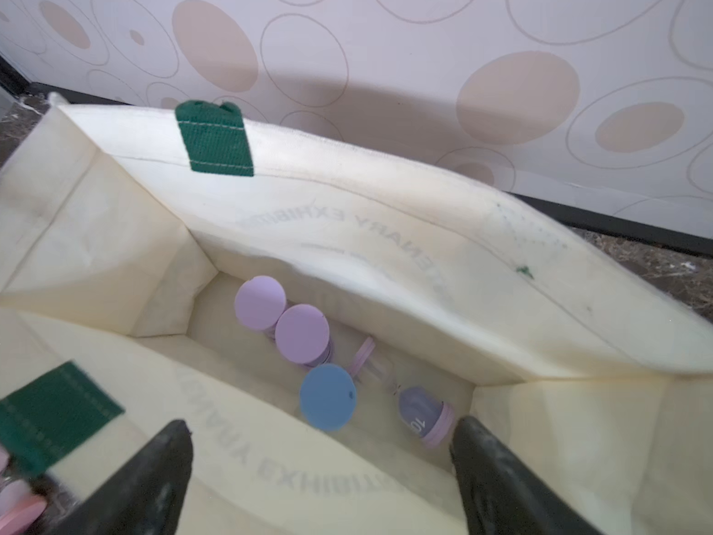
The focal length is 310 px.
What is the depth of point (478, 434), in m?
0.084
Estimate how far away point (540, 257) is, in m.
0.138
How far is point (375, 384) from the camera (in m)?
0.317
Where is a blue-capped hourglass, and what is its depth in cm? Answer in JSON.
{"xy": [328, 403], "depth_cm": 22.8}
